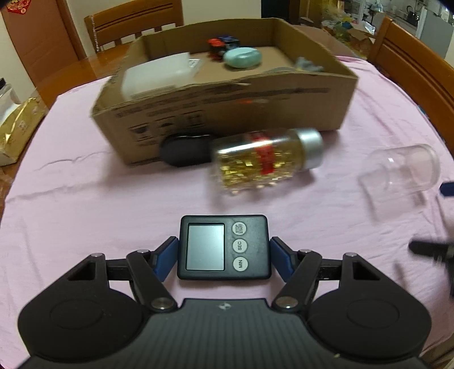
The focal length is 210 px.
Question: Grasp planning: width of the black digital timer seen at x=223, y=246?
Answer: The black digital timer seen at x=223, y=246 has a width of 6.3 centimeters.

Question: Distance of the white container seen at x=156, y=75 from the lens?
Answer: The camera sees the white container seen at x=156, y=75 at a depth of 20.5 centimeters.

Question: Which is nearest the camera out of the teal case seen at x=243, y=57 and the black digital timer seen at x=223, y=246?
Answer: Weighing the teal case seen at x=243, y=57 against the black digital timer seen at x=223, y=246 for camera distance, the nearer is the black digital timer.

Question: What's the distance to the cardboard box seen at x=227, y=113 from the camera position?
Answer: The cardboard box seen at x=227, y=113 has a depth from the camera of 17.8 centimeters.

